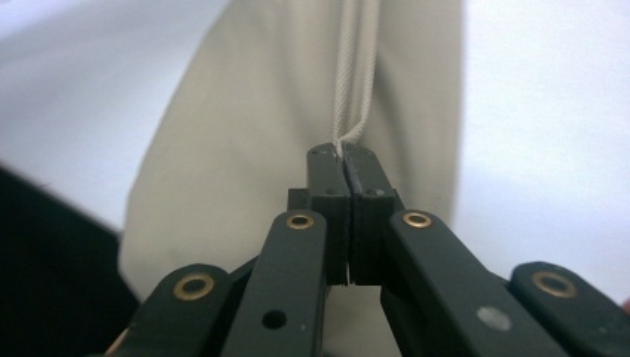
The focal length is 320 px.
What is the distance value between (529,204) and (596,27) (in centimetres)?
15.8

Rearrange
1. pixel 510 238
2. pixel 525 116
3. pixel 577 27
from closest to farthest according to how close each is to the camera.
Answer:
pixel 510 238, pixel 525 116, pixel 577 27

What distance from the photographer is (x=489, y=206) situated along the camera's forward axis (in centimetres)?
14.9

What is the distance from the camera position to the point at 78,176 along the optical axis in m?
0.20

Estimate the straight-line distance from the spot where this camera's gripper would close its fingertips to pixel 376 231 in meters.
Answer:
0.03

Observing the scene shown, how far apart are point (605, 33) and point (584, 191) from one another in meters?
0.13

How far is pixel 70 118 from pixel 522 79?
30.1 centimetres

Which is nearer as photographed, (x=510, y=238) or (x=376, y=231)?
(x=376, y=231)

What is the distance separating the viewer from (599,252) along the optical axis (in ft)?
0.43

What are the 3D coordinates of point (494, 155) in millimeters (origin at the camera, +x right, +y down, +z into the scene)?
(92, -12, 166)

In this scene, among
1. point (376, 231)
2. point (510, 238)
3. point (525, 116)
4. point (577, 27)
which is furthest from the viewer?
point (577, 27)

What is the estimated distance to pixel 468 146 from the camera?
17.1cm

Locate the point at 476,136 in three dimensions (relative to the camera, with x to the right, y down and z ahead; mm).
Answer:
(88, -23, 174)

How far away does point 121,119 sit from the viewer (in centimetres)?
22.0

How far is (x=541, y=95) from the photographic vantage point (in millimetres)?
185

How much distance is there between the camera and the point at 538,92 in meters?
0.19

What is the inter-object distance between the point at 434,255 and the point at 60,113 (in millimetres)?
274

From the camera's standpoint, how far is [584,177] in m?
0.15

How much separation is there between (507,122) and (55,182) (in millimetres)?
266

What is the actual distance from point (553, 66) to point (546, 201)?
4.07 inches

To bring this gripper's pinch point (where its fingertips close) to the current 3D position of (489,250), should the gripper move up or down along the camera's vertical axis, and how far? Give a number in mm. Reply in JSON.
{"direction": "down", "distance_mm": 24}

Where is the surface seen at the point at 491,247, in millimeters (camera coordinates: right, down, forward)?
(76, 30, 138)

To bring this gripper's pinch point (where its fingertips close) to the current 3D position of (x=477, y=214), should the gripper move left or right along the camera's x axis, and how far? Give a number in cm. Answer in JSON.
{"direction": "right", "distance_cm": 6.6}

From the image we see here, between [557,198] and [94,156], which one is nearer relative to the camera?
[557,198]

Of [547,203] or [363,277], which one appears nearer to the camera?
[363,277]

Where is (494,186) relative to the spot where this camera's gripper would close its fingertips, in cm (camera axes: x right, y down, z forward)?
(7.8, -0.2, 4.2)

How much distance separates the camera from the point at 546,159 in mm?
160
